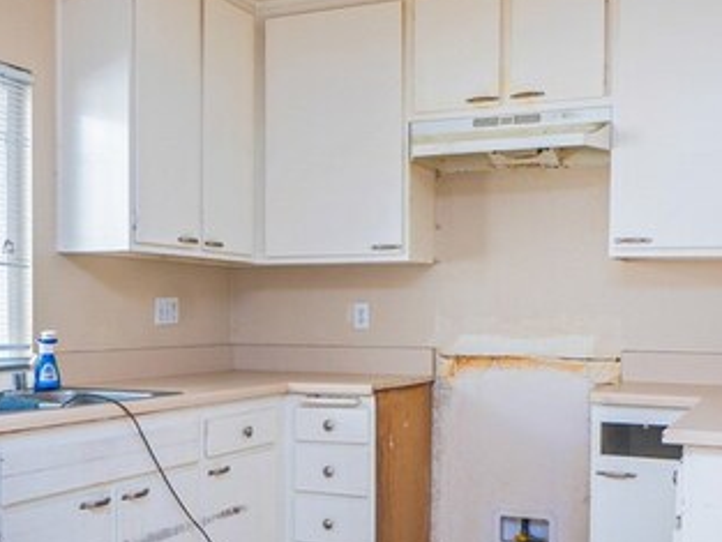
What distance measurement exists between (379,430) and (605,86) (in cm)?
140

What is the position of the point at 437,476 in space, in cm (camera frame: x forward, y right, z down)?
(365, 31, 83)

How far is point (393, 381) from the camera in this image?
3.38 m

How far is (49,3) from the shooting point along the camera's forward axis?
3.08 m

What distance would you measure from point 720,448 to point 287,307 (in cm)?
235

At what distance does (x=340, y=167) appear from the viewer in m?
3.54

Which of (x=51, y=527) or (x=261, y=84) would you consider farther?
(x=261, y=84)

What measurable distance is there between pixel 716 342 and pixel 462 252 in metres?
1.02

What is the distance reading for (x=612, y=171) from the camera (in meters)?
3.11

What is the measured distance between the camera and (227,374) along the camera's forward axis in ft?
12.2

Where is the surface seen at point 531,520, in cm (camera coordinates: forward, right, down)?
(349, 66, 97)

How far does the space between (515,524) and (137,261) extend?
177 cm

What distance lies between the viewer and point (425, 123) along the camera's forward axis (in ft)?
11.1

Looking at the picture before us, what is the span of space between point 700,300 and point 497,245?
2.59ft

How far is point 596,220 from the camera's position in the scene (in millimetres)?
3474

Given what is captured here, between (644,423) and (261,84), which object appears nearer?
(644,423)

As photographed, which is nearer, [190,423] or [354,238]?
[190,423]

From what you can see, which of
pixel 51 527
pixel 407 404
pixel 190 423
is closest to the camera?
pixel 51 527

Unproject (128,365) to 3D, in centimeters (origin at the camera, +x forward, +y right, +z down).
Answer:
(336, -86, 35)

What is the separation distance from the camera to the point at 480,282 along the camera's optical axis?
3651mm

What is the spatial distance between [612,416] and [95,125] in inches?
75.5

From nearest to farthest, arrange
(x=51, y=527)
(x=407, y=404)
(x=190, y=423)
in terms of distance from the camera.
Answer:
(x=51, y=527), (x=190, y=423), (x=407, y=404)

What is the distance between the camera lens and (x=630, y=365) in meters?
3.37
